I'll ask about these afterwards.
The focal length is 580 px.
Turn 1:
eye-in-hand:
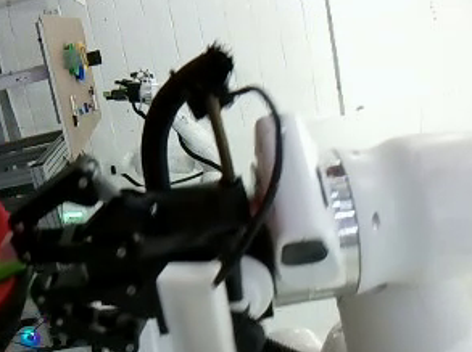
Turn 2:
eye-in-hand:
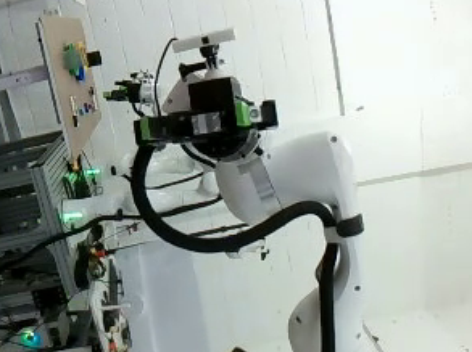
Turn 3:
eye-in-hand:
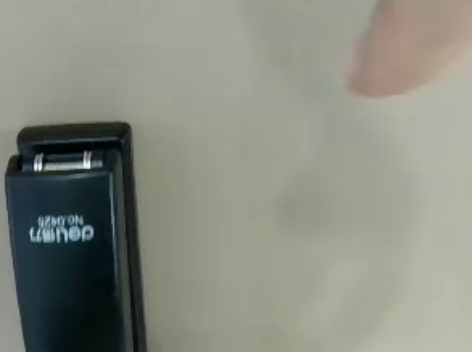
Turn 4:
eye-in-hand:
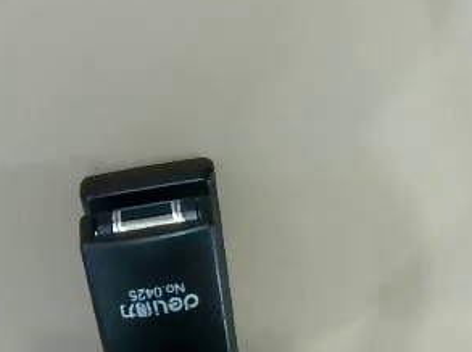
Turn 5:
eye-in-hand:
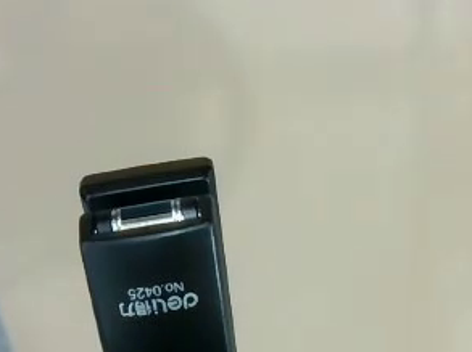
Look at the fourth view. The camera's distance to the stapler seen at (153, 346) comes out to 0.11 m.
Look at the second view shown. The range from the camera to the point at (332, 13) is 4.07 m.
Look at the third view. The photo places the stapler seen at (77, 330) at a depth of 0.14 m.
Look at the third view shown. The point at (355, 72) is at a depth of 0.17 m.
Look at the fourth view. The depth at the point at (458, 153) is 0.15 m.
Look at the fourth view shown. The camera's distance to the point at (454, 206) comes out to 0.16 m.
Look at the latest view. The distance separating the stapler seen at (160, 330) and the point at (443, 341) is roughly 0.46 m.
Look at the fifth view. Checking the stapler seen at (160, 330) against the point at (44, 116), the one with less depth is the stapler seen at (160, 330).
